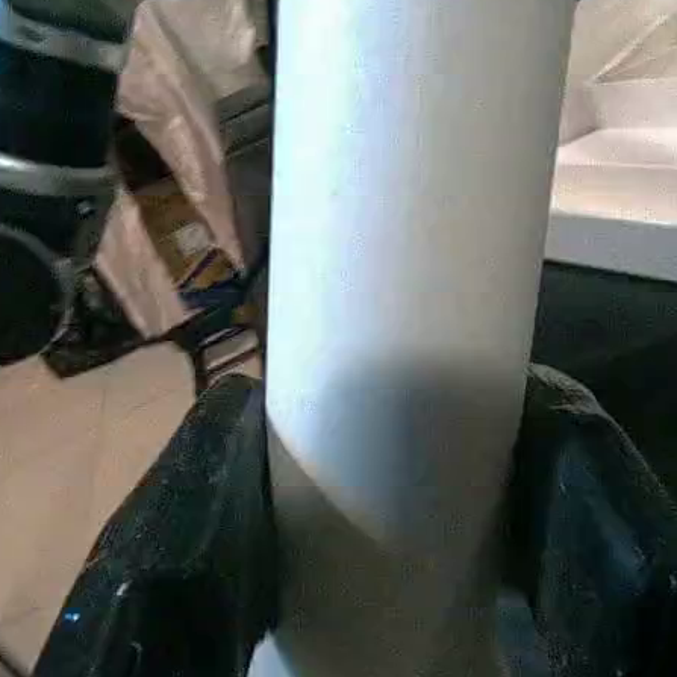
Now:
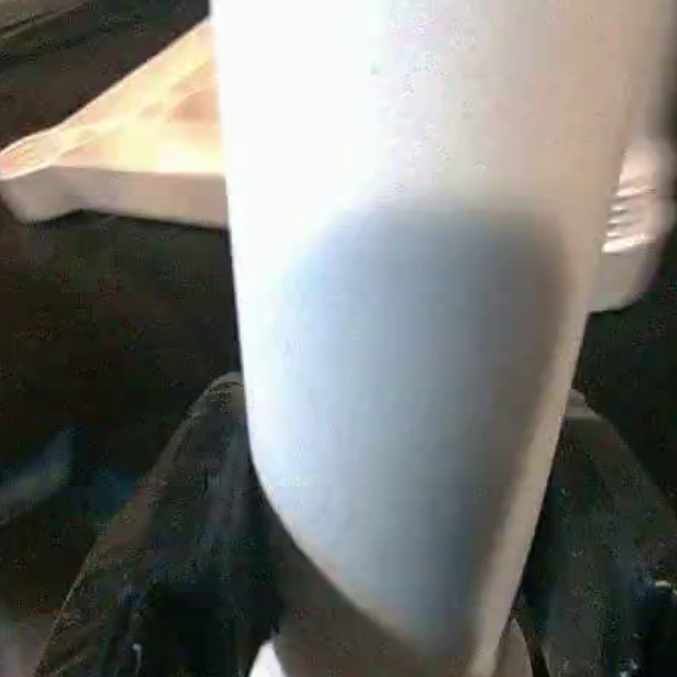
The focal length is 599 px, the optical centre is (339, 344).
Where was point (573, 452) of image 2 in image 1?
on the gripper
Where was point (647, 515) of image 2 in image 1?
on the gripper
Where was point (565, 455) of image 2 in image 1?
on the gripper
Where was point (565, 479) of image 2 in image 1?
on the gripper
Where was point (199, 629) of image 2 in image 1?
on the gripper
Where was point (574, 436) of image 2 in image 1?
on the gripper
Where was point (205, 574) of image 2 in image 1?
on the gripper
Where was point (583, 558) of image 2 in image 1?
on the gripper
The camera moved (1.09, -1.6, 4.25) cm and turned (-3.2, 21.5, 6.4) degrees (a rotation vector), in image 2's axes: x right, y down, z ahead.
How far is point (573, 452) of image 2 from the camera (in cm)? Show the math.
In image 1: it moves with the camera, so can't triangulate
Depth by eye ≈ 7.9 cm
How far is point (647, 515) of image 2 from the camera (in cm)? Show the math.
In image 1: it moves with the camera, so can't triangulate
Depth by eye ≈ 6.8 cm
